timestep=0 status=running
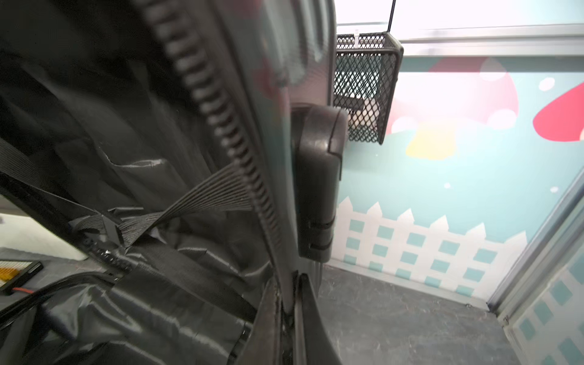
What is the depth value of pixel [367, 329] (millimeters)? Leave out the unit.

375

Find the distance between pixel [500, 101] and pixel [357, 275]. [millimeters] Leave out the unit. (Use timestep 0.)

387

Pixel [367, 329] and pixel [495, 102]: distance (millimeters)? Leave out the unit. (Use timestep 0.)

405

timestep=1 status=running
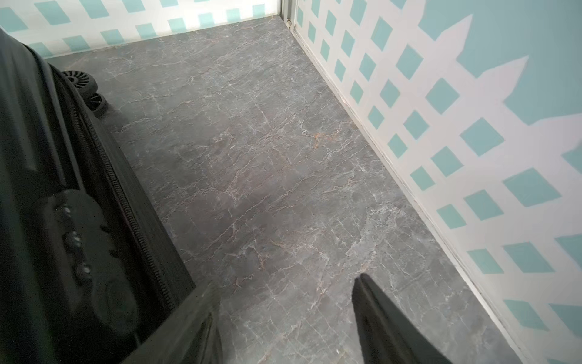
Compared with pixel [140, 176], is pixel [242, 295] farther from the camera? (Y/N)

N

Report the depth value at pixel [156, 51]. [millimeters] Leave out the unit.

380

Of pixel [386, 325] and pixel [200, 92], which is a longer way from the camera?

pixel [200, 92]

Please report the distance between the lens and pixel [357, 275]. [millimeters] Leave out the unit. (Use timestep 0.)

470

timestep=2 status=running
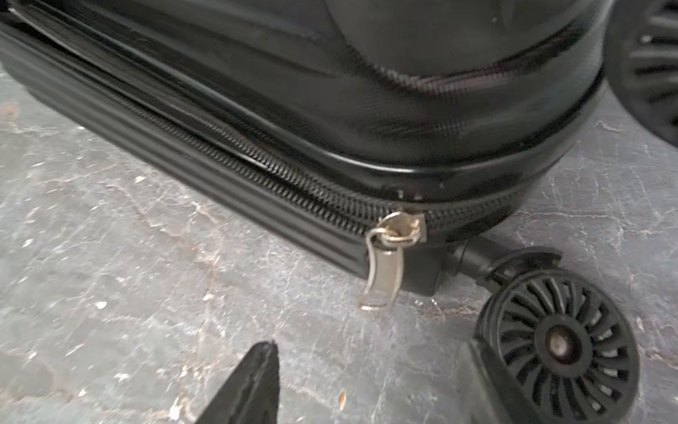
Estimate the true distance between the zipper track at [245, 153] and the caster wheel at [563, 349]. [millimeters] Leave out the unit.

140

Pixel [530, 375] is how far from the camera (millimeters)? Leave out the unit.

151

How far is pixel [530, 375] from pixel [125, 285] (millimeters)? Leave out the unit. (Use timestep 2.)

208

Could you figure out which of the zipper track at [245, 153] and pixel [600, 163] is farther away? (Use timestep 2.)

pixel [600, 163]

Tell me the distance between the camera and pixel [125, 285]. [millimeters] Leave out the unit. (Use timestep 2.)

231

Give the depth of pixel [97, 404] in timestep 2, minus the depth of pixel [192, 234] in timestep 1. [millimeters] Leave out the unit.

-41

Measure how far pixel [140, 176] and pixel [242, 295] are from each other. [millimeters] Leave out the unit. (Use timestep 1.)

197

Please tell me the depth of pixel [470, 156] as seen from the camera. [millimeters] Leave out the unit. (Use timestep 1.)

240

